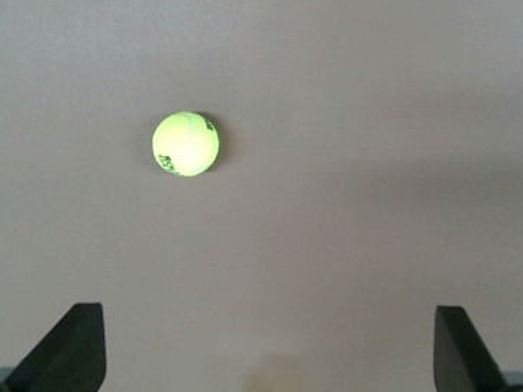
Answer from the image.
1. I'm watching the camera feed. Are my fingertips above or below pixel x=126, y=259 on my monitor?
below
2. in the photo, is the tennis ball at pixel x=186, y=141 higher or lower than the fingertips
higher
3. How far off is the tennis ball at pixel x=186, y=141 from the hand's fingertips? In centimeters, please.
43.5 centimeters
